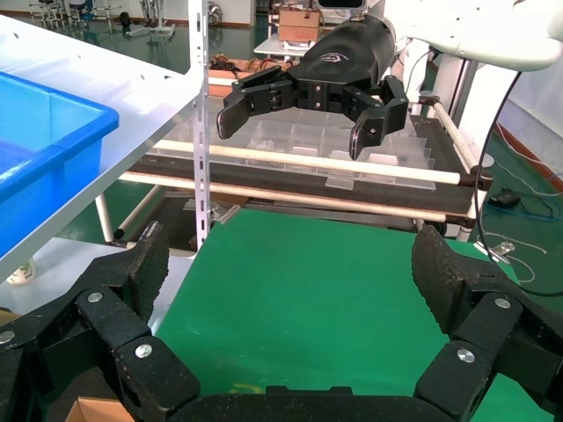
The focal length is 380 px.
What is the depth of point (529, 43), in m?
0.494
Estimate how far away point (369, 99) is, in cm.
29.7
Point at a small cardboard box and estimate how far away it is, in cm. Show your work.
Position in the image: (297, 21)
Endpoints: (279, 25), (318, 26)
Size in pixels = √((318 - 279)² + (26 - 25)²) = 39 px
Actual size ≈ 34.4 cm
Depth = focal length × actual size / size in pixels = 380 × 34.4 / 39 = 335.2 cm
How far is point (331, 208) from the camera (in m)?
0.990
